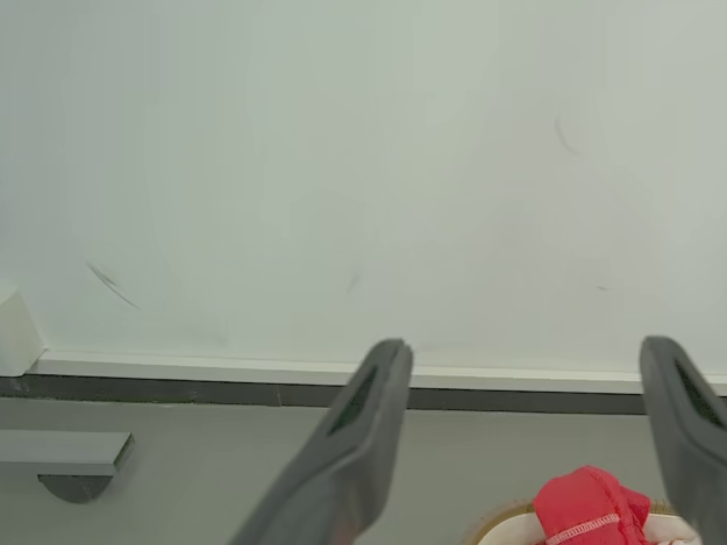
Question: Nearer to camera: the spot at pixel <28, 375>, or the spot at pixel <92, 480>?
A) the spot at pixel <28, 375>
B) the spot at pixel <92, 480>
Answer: B

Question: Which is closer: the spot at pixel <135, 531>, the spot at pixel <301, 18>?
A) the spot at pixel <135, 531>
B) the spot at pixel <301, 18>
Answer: B

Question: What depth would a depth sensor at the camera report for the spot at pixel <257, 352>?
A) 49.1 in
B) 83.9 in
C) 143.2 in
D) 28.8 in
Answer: D

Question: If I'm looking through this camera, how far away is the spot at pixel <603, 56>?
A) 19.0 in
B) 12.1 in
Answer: A

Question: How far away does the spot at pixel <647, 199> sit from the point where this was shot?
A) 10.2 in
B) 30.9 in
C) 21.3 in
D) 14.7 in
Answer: C

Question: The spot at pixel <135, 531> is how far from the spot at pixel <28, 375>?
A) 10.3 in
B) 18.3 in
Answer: A

